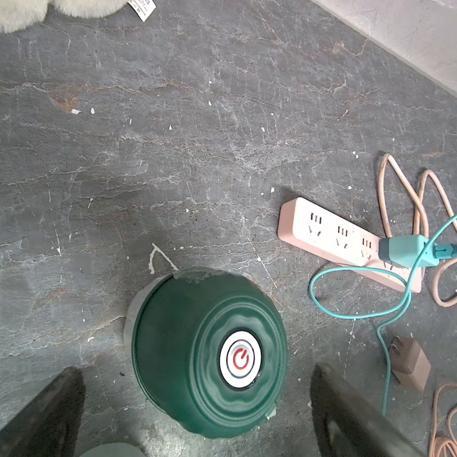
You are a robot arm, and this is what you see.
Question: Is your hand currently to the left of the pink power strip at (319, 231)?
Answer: Yes.

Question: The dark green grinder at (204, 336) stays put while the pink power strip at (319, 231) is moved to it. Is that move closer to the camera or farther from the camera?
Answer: closer

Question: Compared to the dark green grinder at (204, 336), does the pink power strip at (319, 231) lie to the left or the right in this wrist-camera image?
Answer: right

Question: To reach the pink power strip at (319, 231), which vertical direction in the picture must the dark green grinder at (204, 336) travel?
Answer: up

